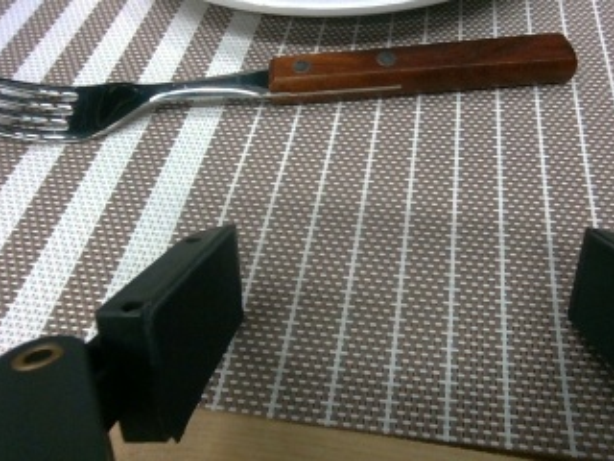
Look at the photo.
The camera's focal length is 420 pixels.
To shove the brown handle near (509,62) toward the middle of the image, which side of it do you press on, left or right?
right
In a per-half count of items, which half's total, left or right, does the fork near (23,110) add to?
left
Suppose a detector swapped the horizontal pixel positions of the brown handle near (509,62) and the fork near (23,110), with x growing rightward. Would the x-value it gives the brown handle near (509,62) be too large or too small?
too small
